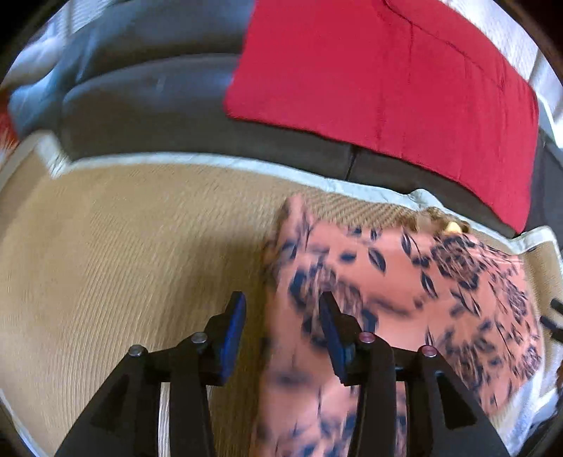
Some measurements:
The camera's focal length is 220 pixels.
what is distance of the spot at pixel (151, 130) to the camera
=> approximately 0.304 metres
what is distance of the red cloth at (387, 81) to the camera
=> approximately 0.253 metres
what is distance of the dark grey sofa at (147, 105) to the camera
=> approximately 0.275 metres
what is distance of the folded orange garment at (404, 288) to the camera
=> approximately 0.150 metres
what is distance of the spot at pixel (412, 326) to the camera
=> approximately 0.128 metres
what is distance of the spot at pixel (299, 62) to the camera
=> approximately 0.247 metres
